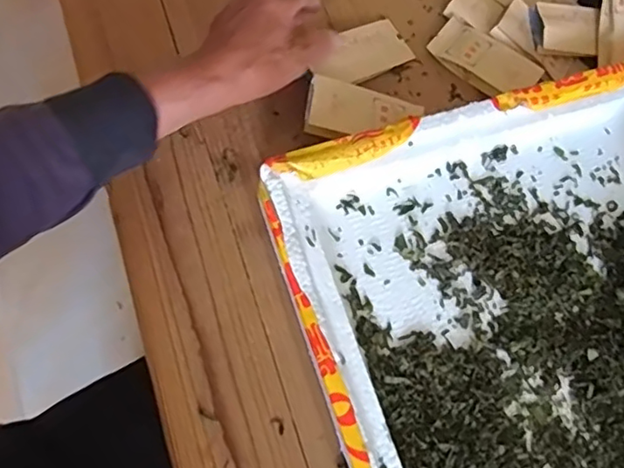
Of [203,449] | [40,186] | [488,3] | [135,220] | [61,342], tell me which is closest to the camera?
[40,186]

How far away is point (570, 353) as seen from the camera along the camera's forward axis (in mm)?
447

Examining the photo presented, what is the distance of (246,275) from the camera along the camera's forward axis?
48.3cm

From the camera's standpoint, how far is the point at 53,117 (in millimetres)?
408

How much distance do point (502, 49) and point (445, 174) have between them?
157 millimetres

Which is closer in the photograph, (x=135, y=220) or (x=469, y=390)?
(x=469, y=390)

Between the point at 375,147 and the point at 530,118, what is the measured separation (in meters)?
0.15

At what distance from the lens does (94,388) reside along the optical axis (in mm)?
516

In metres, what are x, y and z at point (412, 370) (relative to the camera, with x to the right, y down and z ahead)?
(0.077, 0.101, 0.439)

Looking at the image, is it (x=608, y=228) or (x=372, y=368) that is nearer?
(x=372, y=368)

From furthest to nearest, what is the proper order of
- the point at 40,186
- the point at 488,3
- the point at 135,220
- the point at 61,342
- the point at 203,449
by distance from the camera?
1. the point at 61,342
2. the point at 488,3
3. the point at 135,220
4. the point at 203,449
5. the point at 40,186

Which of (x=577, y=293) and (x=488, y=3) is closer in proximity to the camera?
(x=577, y=293)

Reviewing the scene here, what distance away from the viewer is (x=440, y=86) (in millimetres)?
554

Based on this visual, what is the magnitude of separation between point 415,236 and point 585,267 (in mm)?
148

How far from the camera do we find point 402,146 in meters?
0.48

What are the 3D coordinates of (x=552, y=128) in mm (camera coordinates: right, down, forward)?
(223, -97, 514)

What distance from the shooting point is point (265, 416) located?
45.0 cm

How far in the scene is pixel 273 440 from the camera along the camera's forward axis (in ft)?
1.46

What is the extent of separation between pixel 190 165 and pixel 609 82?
386 millimetres

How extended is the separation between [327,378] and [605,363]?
0.710ft

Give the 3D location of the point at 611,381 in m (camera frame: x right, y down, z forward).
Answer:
(0.231, 0.112, 0.437)

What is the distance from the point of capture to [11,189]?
0.39m

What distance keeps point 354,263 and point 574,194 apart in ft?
0.69
